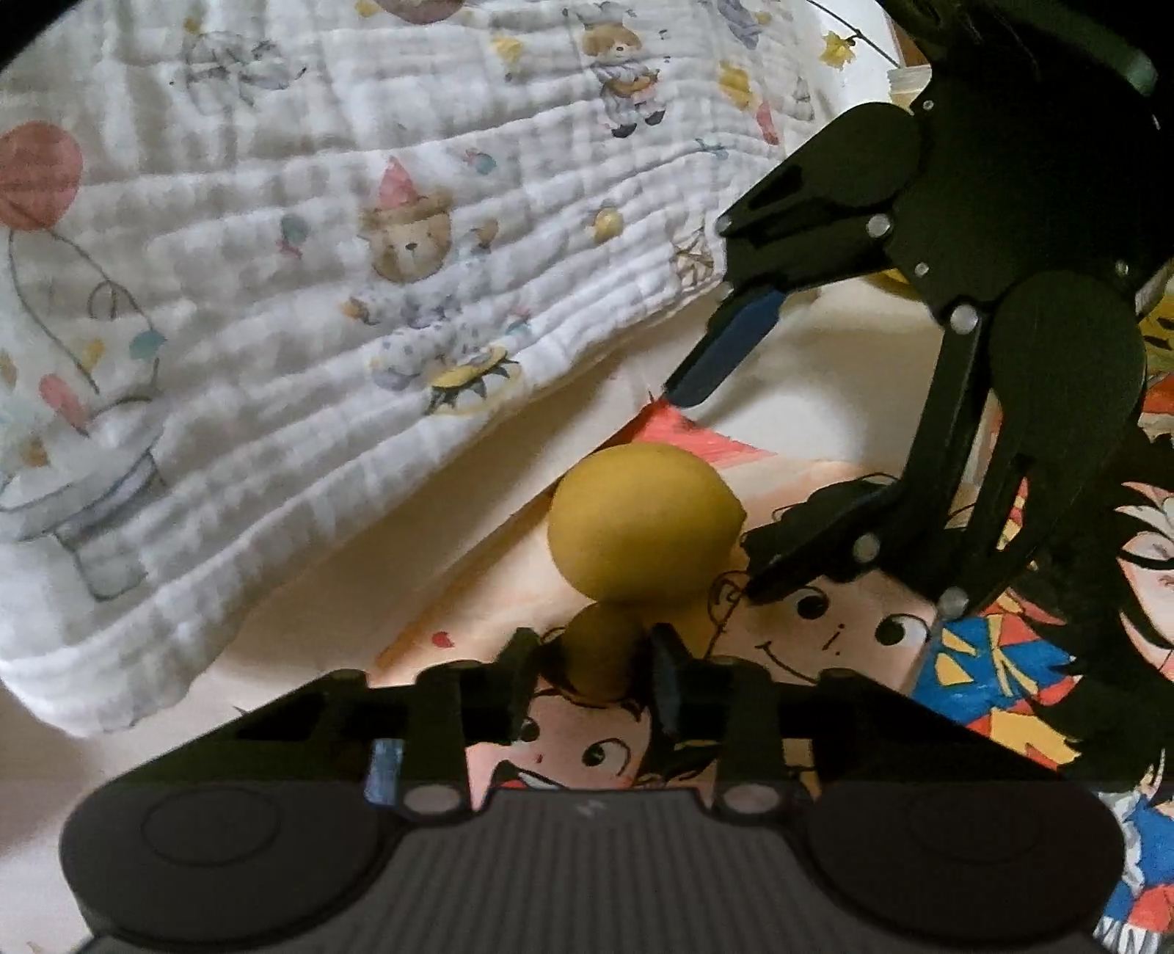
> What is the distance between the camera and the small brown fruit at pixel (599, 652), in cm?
It's roughly 15.3 centimetres from the lens.
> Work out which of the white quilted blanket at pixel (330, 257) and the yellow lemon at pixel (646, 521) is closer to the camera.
The white quilted blanket, by the look of it.
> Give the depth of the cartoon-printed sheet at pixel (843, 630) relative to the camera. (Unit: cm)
I'd say 15.2 centimetres.
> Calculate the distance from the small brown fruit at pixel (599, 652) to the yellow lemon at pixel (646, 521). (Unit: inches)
1.6 inches or so.
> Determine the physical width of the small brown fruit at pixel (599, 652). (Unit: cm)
2.3 centimetres wide.
